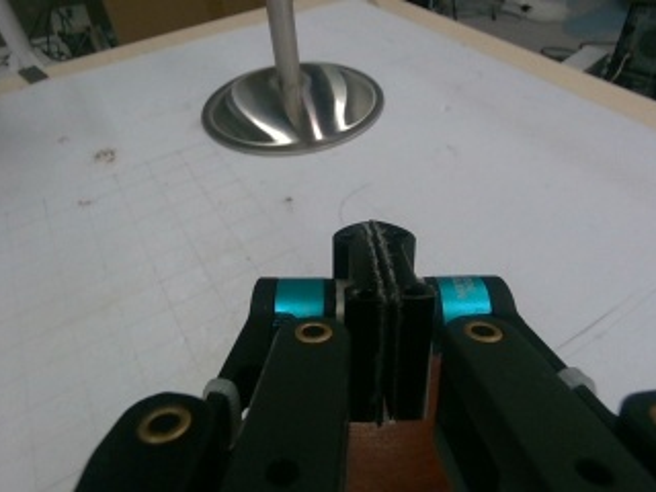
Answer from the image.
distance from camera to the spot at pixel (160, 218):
10.9 inches
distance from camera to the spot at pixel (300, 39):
18.2 inches
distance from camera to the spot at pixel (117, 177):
12.2 inches
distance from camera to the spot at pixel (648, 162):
11.1 inches
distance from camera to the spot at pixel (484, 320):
2.7 inches
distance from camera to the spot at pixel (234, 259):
9.7 inches
